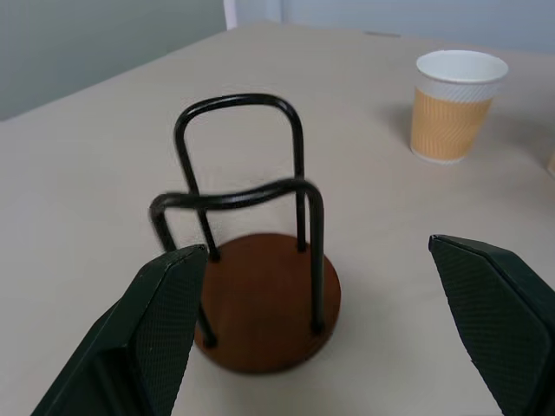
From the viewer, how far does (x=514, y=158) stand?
32.4 cm

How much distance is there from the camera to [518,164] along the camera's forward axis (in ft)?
1.04

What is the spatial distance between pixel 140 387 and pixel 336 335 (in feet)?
0.52

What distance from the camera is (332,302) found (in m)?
0.21

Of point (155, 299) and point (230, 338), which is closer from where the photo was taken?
point (155, 299)

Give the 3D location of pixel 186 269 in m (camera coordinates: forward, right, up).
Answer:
(0.088, -0.024, -0.015)

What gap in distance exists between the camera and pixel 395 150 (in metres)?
0.35

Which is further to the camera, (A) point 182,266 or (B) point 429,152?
(B) point 429,152

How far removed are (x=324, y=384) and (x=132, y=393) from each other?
5.79 inches

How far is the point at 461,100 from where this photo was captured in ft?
0.91

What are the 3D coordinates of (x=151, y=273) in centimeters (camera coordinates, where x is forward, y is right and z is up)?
(7.7, -2.9, -1.5)

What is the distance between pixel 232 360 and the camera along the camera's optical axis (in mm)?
189

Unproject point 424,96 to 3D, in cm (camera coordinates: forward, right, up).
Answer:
(29.5, 12.7, 9.8)

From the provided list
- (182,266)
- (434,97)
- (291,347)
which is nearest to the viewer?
(182,266)

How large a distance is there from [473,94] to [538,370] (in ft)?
0.89

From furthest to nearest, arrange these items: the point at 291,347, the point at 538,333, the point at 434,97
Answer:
the point at 434,97 > the point at 291,347 > the point at 538,333

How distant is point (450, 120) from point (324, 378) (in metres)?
0.23

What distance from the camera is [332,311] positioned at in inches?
8.23

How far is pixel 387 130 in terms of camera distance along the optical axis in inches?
14.77

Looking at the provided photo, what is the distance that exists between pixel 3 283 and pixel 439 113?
1.226 ft

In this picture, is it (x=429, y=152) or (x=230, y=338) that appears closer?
(x=230, y=338)

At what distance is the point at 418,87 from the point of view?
11.81 inches

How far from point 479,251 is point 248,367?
0.14 m
